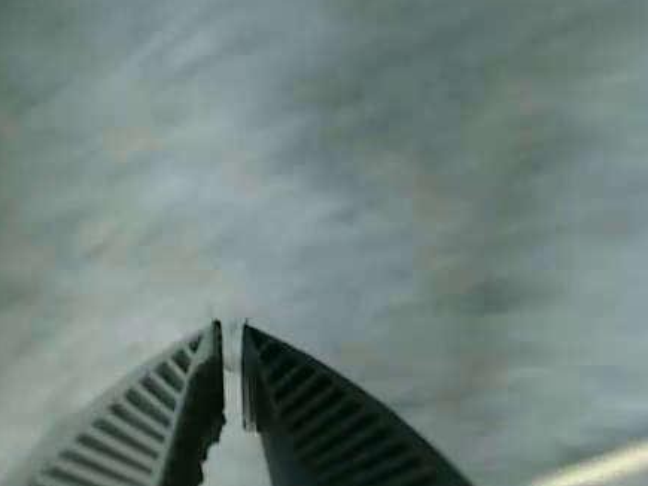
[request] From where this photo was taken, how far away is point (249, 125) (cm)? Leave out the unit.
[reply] 16.4
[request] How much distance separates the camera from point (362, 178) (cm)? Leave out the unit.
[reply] 17.1
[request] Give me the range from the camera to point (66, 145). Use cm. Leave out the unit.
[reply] 16.4
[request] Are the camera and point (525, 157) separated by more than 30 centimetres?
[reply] No.
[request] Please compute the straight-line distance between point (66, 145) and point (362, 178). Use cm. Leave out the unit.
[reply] 7.5
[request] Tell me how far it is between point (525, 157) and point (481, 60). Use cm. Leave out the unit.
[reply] 2.7
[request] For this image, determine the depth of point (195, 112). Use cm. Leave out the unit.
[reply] 16.2
